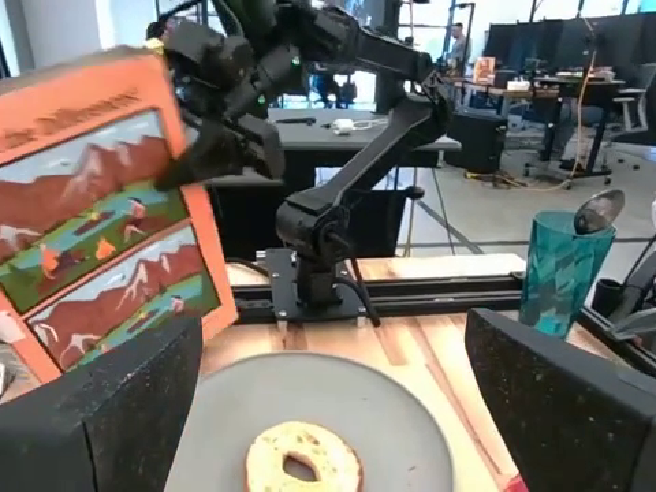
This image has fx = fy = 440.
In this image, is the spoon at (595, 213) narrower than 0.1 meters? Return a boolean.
true
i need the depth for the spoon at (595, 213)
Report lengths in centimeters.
55.0 centimeters
